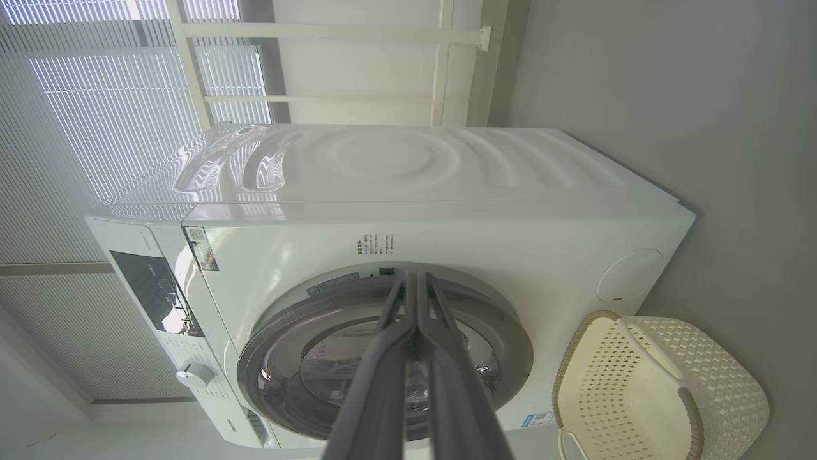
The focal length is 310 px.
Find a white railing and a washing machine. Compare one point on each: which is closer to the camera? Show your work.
White railing: at (441, 36), depth ≈ 109.7 cm
Washing machine: at (262, 237), depth ≈ 39.0 cm
Compare the depths: 39.0 < 109.7
Closer to the camera: washing machine
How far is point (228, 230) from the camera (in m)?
0.383
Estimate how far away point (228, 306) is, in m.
0.452
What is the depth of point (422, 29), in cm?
109.8
